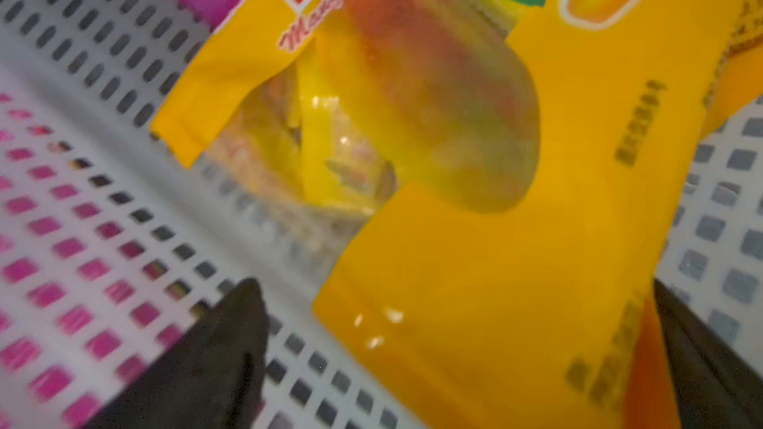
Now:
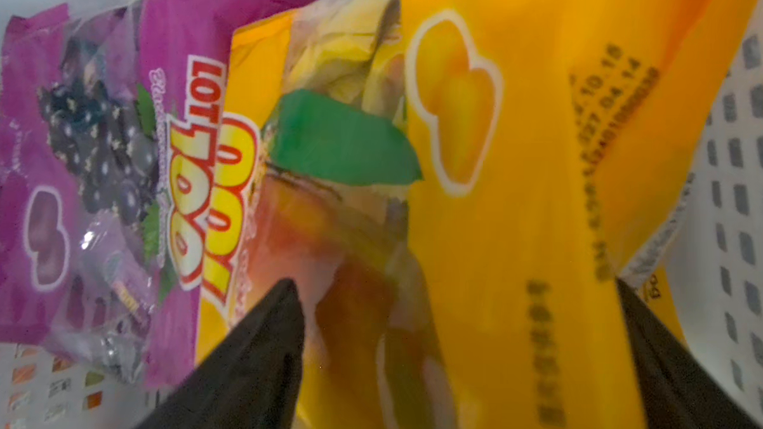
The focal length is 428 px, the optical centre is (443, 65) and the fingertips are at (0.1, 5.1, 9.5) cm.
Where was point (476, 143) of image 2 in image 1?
[608, 5]
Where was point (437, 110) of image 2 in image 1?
out of view
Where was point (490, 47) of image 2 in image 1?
out of view
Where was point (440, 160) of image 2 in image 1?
[567, 2]
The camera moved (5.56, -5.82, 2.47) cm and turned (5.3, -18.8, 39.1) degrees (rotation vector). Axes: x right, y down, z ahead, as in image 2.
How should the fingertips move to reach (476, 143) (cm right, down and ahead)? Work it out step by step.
Same point in image 1: (608, 5)
Lens distortion: small
Without the rotation = (608, 5) rotated by (-5.3, 18.8, -39.1) degrees = (701, -120)
Disparity in y = -120 - 143 = -263 px
Pixels from centre = -120 - 65 = -185 px
Depth = (focal length * move down - pixels from centre * move ahead) / disparity = (428 * (-5.82) - (-185) * 2.47) / (-263) = (-2490.96 - (-456.95)) / (-263) = -2034.01 / (-263) = 7.7 cm
Right of the camera = (x - centre x) * depth / focal length = (476 - 443) * 7.7 / 428 = 0.6 cm
Down from the camera = (y - centre y) * depth / focal length = (143 - 65) * 7.7 / 428 = 1.4 cm
From the fingertips = (right, down, depth) - fingertips = (0.6, 1.4, 7.7) - (0.1, 5.1, 9.5) = (0.5, -3.7, -1.8) cm
Would the fingertips close on that exact spot? no
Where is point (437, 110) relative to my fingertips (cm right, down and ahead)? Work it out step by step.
Same point in image 1: out of view, so can't triangulate
Estimated depth ~ 8.6 cm
Right of the camera = (x - centre x) * depth / focal length = (437 - 443) * 8.6 / 428 = -0.1 cm
Down from the camera = (y - centre y) * depth / focal length = (110 - 65) * 8.6 / 428 = 0.9 cm
From the fingertips = (right, down, depth) - fingertips = (-0.1, 0.9, 8.6) - (0.1, 5.1, 9.5) = (-0.2, -4.2, -0.9) cm
Would the fingertips close on that exact spot? no
